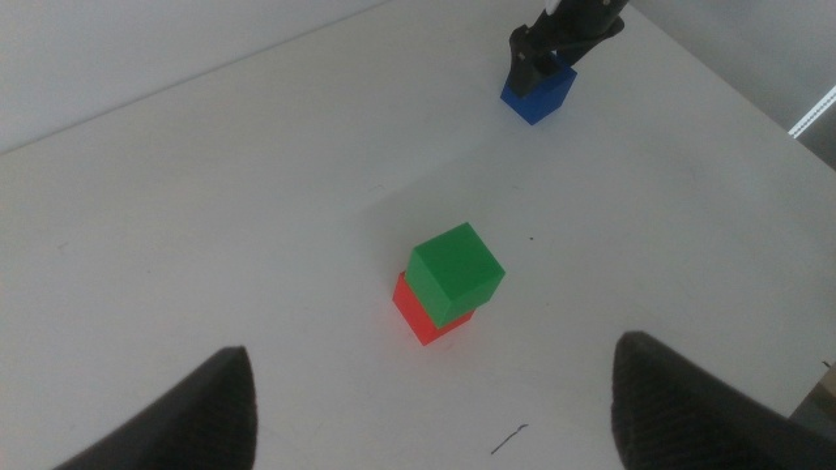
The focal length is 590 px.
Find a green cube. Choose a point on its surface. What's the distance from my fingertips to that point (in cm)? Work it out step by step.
Where the fingertips would meet: at (443, 379), depth ≈ 11.9 cm
Green cube: at (453, 269), depth ≈ 42.9 cm
Forward = object depth - fingertip depth = 42.9 - 11.9 = 31.0 cm
Right of the fingertips ≈ 1.8 cm
Down from the fingertips ≈ -0.5 cm
Distance = √(forward² + right² + down²) = √(31.0² + 1.8² + (-0.5)²) = 31.1 cm
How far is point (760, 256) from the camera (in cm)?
59.4
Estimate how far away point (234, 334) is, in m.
0.483
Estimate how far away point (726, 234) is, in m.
0.604
